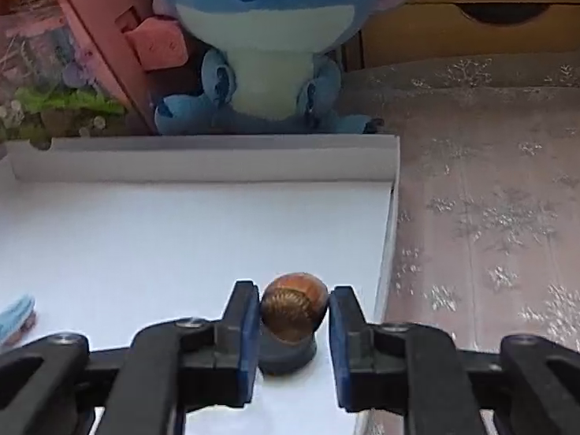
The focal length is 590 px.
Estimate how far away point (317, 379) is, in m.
0.237
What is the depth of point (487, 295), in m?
0.268
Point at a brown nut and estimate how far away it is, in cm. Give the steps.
Position in the image: (292, 303)
Opposite edges: (294, 273), (294, 343)
Apparent size = 343 - 273 = 70 px
True size: about 1.6 cm
Distance = focal length * true size / apparent size = 590 * 1.6 / 70 = 13.5 cm
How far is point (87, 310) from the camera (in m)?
0.290
